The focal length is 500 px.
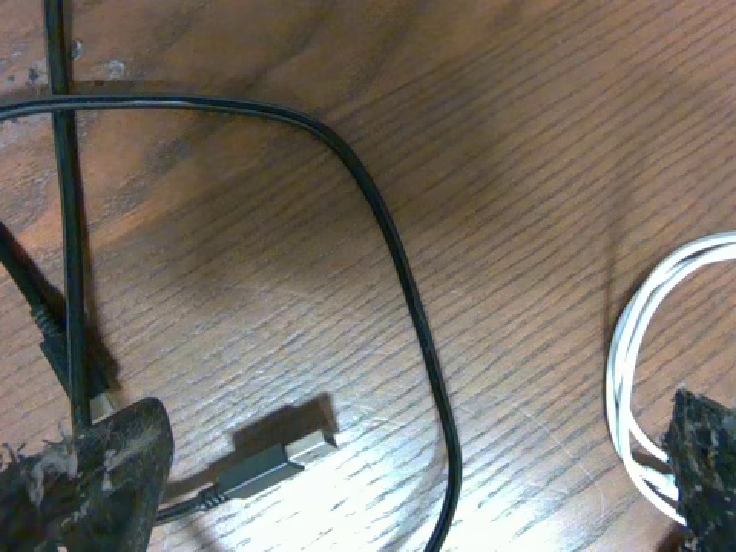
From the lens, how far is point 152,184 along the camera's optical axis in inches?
6.11

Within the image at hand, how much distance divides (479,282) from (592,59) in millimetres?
81

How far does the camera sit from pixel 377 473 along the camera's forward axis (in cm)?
16.2

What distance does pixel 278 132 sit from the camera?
15.5 cm

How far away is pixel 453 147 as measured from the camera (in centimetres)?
15.6

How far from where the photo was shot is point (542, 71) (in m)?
0.154

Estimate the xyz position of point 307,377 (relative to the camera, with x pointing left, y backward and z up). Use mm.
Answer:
(19, -160, -32)

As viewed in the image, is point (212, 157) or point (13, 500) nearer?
point (13, 500)

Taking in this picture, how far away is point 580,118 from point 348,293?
0.307ft

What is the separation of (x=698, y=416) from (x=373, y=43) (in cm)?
13.2

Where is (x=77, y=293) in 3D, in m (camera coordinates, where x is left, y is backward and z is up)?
(0.086, -0.155, -0.005)

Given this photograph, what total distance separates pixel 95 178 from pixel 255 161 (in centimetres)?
4.7

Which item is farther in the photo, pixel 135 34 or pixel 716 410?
pixel 135 34

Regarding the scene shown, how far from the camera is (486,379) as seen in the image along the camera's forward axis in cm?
16.1

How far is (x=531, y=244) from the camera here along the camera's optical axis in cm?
15.8

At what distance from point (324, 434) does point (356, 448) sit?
1.3 centimetres

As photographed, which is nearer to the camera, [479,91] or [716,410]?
[716,410]

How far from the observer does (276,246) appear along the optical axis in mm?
157

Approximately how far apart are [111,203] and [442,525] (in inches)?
5.70

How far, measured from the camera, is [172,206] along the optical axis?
0.156 metres

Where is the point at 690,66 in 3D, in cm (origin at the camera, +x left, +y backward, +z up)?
(-10.7, -15.5, 6.9)
